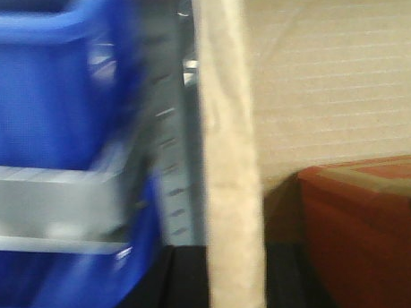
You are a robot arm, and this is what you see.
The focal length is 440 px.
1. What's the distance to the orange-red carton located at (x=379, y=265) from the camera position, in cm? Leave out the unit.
16.1
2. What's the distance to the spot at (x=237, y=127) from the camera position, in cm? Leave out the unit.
7.8
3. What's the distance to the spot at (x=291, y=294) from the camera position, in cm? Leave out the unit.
8.8
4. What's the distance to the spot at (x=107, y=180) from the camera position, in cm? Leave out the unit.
42.6
